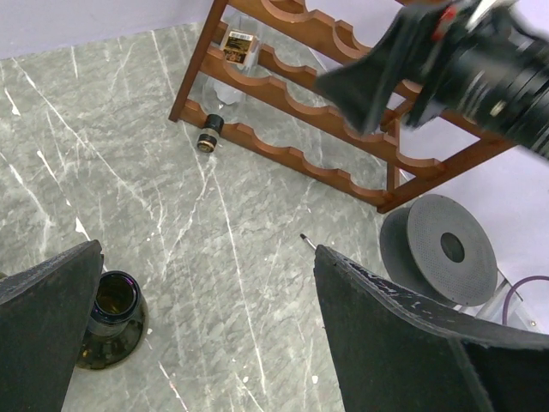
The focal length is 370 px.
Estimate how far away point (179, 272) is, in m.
0.512
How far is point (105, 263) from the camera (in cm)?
48.2
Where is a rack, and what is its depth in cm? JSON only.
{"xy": [320, 32], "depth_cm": 40.9}
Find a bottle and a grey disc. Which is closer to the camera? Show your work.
Bottle: pixel (117, 318), depth ≈ 19.1 cm
Grey disc: pixel (451, 249), depth ≈ 63.6 cm
Compare the depths: 19.1 < 63.6
Answer: bottle
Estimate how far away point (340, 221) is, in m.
0.651
